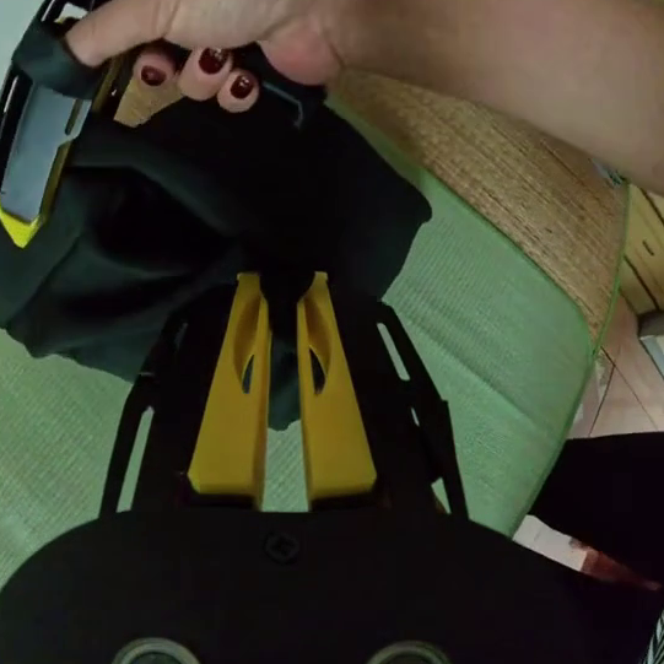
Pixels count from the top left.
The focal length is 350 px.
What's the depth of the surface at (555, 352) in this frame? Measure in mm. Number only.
557
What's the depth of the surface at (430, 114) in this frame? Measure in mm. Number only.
580
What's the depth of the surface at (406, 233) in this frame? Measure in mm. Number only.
474
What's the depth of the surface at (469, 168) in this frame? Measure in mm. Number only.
577
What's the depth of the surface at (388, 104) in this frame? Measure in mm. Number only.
560
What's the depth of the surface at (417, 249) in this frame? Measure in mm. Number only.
520
